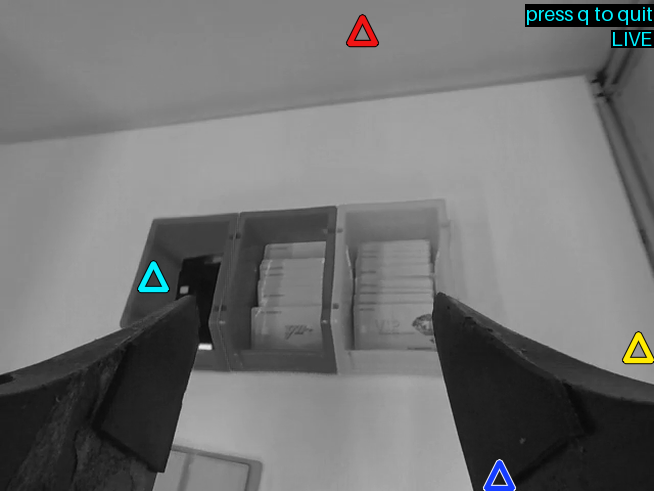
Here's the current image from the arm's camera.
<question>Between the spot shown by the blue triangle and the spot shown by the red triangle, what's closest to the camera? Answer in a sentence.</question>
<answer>For the spot shown by the blue triangle versus the spot shown by the red triangle, closer to the camera is the spot shown by the blue triangle.</answer>
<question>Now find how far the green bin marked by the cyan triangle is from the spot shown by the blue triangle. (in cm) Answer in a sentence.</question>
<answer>In the real scene, the spot shown by the blue triangle and the green bin marked by the cyan triangle are separated by 47.1 centimeters, point to point.</answer>
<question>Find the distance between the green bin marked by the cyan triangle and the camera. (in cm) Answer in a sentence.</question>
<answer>The depth at the green bin marked by the cyan triangle is 49.1 centimeters.</answer>
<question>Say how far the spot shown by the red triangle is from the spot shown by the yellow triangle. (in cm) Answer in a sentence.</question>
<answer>In the real scene, the spot shown by the red triangle and the spot shown by the yellow triangle are separated by 51.2 centimeters, point to point.</answer>
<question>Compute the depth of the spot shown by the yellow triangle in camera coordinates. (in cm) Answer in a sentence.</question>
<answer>The estimated depth of the spot shown by the yellow triangle from the camera is 39.4 centimeters.</answer>
